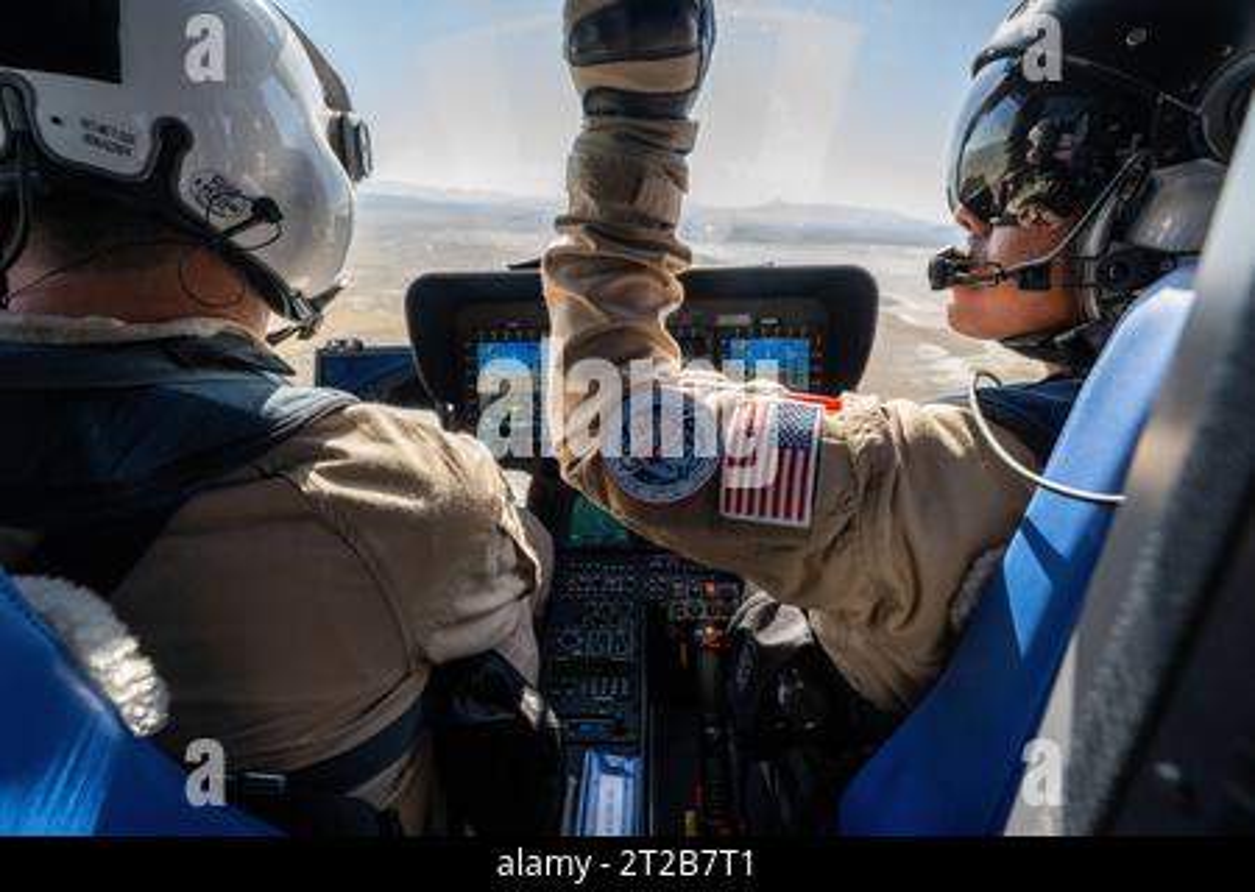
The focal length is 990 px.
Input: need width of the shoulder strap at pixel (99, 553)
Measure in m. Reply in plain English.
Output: In reality, the shoulder strap at pixel (99, 553) is 0.053 meters wide.
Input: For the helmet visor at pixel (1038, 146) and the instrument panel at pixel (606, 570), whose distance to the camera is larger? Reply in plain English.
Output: Of the helmet visor at pixel (1038, 146) and the instrument panel at pixel (606, 570), the one with the larger depth is the instrument panel.
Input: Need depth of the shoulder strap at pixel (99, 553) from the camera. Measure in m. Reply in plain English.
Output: The shoulder strap at pixel (99, 553) lies at roughly 0.751 meters from the camera.
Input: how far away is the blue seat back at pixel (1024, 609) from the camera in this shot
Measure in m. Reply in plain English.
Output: From the viewpoint of this photo, the blue seat back at pixel (1024, 609) is 0.732 meters away.
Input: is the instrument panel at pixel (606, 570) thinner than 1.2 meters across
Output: yes
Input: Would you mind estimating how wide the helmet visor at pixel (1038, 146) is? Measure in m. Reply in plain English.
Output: For the helmet visor at pixel (1038, 146), the width is 0.207 meters.
